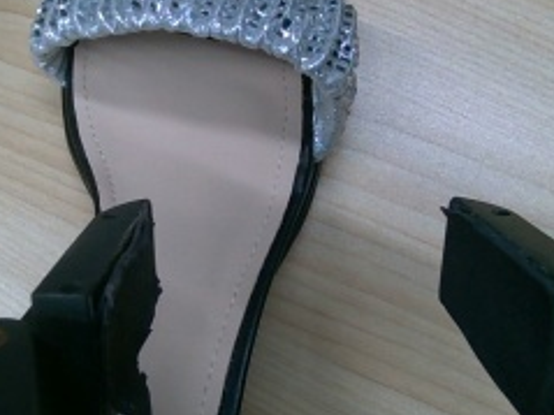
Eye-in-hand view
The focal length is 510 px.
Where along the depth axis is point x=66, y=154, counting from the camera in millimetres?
172
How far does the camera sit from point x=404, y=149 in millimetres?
165
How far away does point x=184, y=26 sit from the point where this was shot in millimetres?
123
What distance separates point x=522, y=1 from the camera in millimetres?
170
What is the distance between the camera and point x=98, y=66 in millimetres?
159
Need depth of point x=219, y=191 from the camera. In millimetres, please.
148
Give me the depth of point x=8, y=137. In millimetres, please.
175
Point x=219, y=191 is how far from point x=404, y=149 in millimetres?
62
